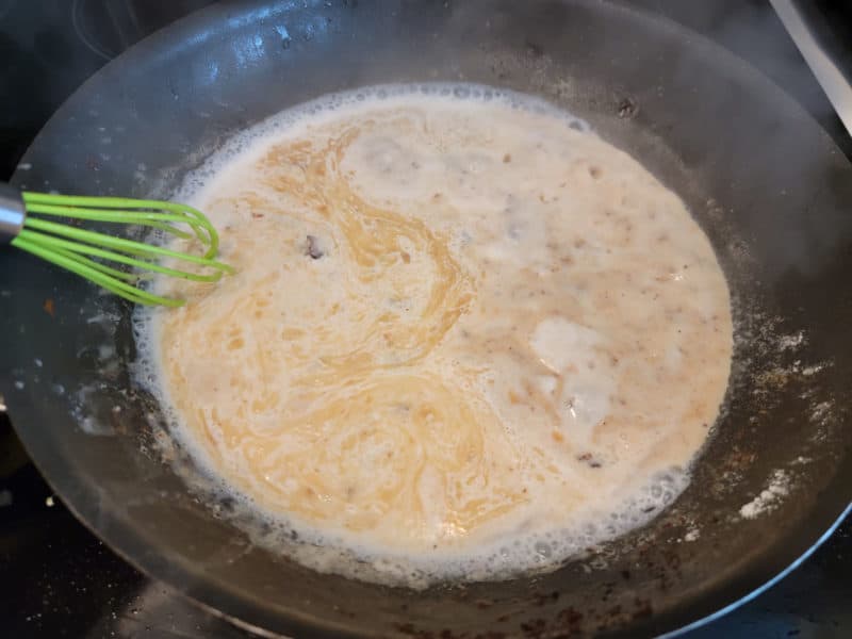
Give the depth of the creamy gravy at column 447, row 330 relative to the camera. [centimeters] Roughly 45.7 cm from the viewpoint.
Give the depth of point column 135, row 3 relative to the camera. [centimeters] Roughly 52.6 cm from the viewpoint.
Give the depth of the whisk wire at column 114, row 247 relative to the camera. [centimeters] Roughly 42.1 cm from the viewpoint.
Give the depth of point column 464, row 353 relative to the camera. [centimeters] Roughly 45.0 cm from the viewpoint.
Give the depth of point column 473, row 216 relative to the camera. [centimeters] Roughly 49.1 cm from the viewpoint.
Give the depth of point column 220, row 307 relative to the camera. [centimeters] Roughly 45.9 cm from the viewpoint.
